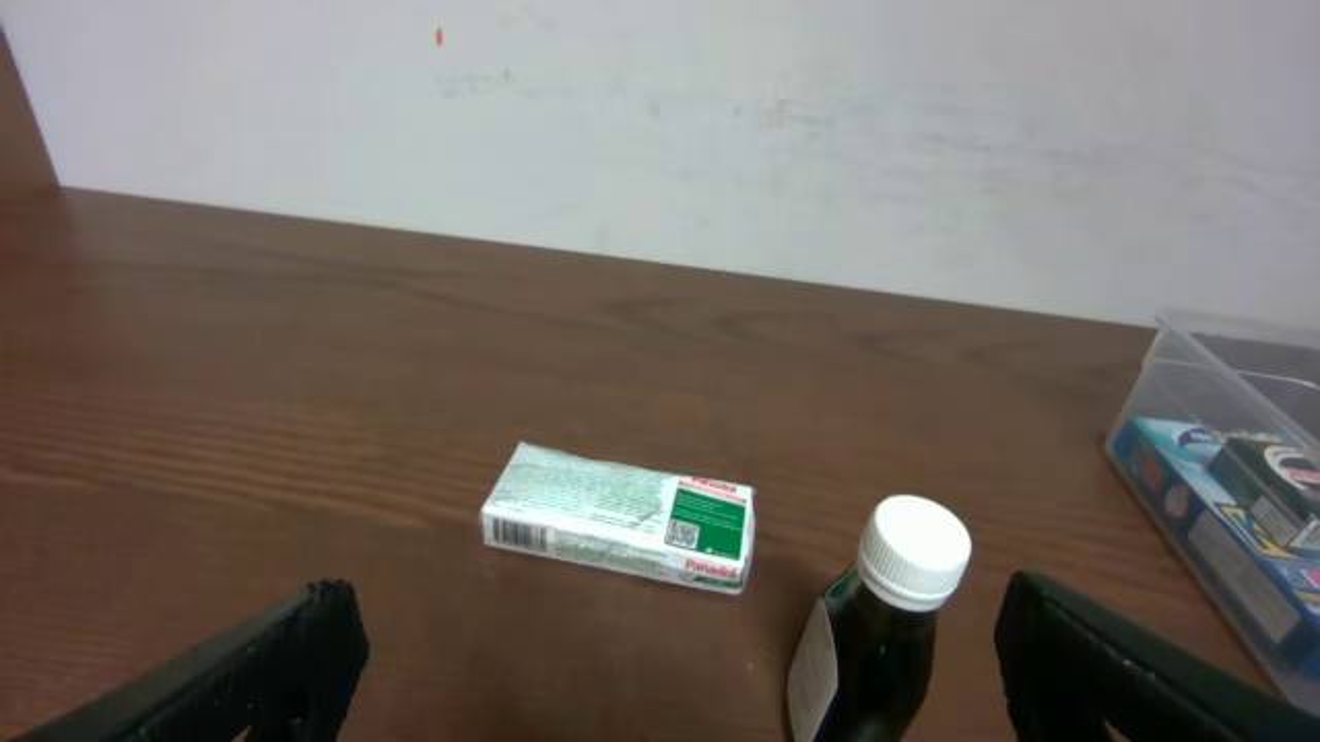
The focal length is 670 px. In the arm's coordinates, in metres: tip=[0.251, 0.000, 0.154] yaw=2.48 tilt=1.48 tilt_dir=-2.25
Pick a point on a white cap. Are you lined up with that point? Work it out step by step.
White cap: pixel (914, 555)
Going straight down, the gripper lands: below the picture
Offset right in the picture ≈ 0.082 m
Offset up in the picture ≈ 0.072 m
Picture right, in the arm's axes = (cos(yaw), sin(yaw)) = (cos(2.48), sin(2.48)) = (-0.789, 0.614)
Picture up, in the arm's axes = (-sin(yaw), cos(yaw)) = (-0.614, -0.789)
Move = offset right × picture right + offset up × picture up = 0.082 × (-0.789, 0.614) + 0.072 × (-0.614, -0.789) = (-0.109, -0.006) m
Target = tip + move = (0.251, 0.000) + (-0.109, -0.006) = (0.142, -0.006) m
Length of the move = √((-0.109)² + (-0.006)²) = 0.109 m
Lined up (within 0.02 m)? 0.109 ≥ 0.02, so no
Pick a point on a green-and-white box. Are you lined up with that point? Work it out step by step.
Green-and-white box: pixel (625, 518)
Going straight down, the gripper lands: below the picture
Offset right in the picture ≈ 0.003 m
Offset up in the picture ≈ 0.161 m
Picture right, in the arm's axes = (cos(yaw), sin(yaw)) = (cos(2.48), sin(2.48)) = (-0.789, 0.614)
Picture up, in the arm's axes = (-sin(yaw), cos(yaw)) = (-0.614, -0.789)
Move = offset right × picture right + offset up × picture up = 0.003 × (-0.789, 0.614) + 0.161 × (-0.614, -0.789) = (-0.101, -0.125) m
Target = tip + move = (0.251, 0.000) + (-0.101, -0.125) = (0.150, -0.125) m
Length of the move = √((-0.101)² + (-0.125)²) = 0.161 m
Lined up (within 0.02 m)? 0.161 ≥ 0.02, so no
